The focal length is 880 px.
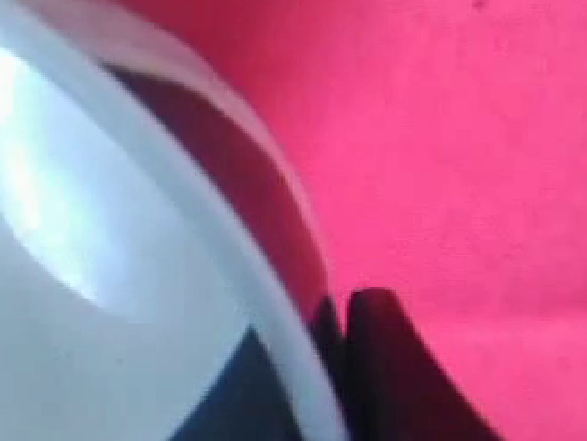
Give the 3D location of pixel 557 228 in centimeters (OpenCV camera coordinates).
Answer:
(4.2, 0.1, 14.2)

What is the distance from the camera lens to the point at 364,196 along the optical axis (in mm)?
148

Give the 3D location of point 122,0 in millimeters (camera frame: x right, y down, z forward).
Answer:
(-28, -36, 143)

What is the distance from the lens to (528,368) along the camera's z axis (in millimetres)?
155

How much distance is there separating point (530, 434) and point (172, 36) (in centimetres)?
9.3

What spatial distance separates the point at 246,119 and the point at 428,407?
0.223 ft

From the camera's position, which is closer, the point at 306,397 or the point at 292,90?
the point at 306,397

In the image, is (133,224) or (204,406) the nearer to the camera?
(204,406)

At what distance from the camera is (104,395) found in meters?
0.15

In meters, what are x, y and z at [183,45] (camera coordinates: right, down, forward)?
(-0.018, -0.029, 0.143)

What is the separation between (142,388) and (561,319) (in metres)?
0.07

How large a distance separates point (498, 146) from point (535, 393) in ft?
0.15

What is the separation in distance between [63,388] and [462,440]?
0.08 m

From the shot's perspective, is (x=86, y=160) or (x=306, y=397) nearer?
(x=306, y=397)

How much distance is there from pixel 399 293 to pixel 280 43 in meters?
0.05

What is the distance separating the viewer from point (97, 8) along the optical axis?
0.14m

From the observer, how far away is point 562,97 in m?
0.13

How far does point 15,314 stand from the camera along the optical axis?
0.15 meters

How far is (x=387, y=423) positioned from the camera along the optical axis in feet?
0.28

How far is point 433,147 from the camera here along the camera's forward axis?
0.462 ft

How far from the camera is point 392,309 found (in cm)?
11.0
